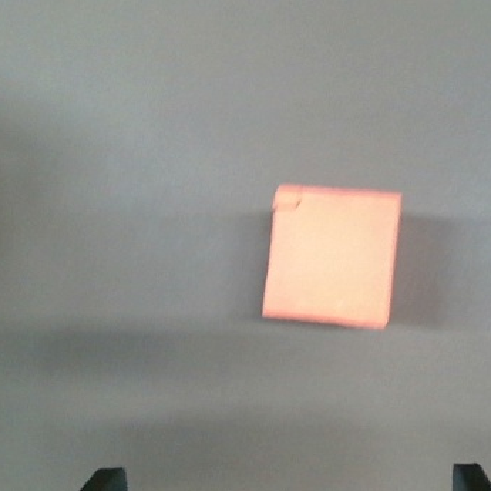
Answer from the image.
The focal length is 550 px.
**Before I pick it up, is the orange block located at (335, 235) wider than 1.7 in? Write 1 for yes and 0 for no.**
1

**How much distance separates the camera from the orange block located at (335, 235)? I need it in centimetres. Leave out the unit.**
26.2

